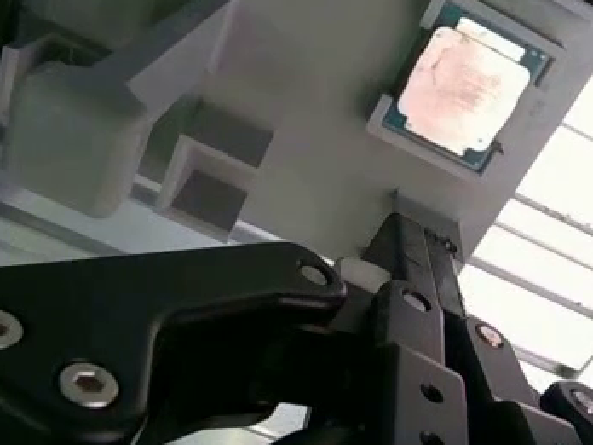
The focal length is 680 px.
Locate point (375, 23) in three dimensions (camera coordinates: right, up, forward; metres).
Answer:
(0.032, 0.079, 0.276)

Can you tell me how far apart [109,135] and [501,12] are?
0.167 meters

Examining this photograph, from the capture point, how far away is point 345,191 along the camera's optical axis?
311mm

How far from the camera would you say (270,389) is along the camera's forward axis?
114 millimetres

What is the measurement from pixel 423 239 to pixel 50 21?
0.207 meters

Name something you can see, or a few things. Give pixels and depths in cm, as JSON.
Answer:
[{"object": "cpu", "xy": [464, 82], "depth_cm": 26.7}]

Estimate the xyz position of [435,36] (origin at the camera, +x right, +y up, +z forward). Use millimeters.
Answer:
(54, 71, 262)

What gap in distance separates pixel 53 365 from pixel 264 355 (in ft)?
0.141

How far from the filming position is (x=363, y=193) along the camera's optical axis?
0.311 m

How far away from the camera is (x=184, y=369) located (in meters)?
0.101

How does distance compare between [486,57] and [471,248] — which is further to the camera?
[471,248]

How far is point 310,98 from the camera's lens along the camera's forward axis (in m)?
0.293

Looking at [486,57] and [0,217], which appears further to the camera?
[0,217]

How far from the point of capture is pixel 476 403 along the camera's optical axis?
10.9cm

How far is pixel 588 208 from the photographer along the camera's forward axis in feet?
1.003

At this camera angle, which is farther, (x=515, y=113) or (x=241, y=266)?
(x=515, y=113)

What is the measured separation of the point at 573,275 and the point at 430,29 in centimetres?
14.4

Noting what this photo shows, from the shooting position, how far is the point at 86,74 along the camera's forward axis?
0.556 ft
